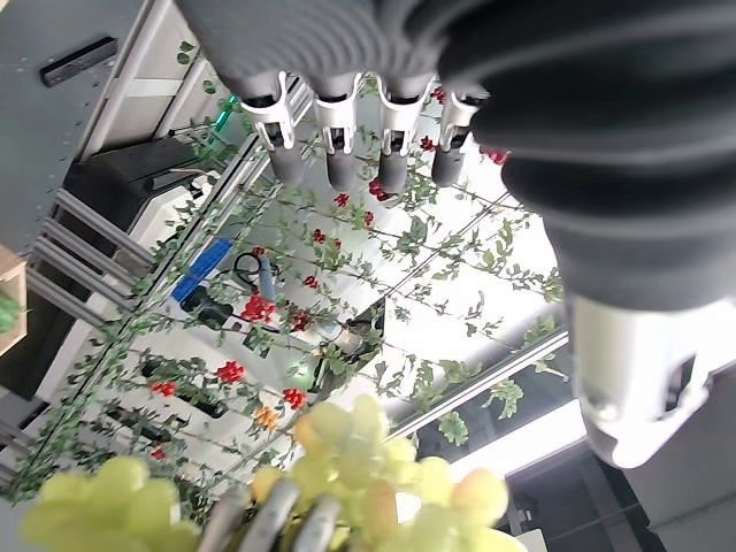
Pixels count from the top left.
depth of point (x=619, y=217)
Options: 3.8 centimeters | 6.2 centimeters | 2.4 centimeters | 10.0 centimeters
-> 6.2 centimeters
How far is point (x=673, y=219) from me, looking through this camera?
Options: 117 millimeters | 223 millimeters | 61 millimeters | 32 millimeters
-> 61 millimeters
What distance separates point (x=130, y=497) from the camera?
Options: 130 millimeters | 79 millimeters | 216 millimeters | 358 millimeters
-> 216 millimeters
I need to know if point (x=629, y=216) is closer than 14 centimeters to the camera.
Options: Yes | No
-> Yes
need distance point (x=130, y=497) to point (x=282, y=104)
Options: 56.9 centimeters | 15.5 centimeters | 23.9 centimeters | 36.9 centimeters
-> 23.9 centimeters
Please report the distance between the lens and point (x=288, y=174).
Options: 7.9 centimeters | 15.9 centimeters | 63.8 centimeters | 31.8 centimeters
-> 15.9 centimeters
